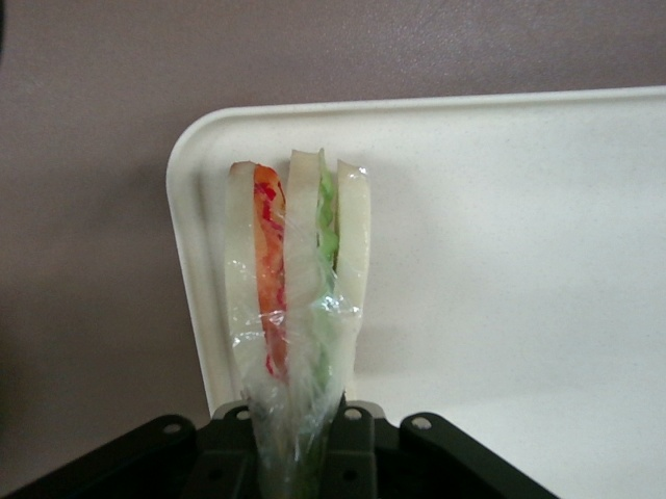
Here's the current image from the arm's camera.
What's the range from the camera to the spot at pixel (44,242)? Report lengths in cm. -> 20.1
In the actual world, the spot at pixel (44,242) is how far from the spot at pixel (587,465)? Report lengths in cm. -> 32.3
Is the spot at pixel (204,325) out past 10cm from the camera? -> yes
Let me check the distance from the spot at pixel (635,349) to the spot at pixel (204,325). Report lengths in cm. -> 22.5
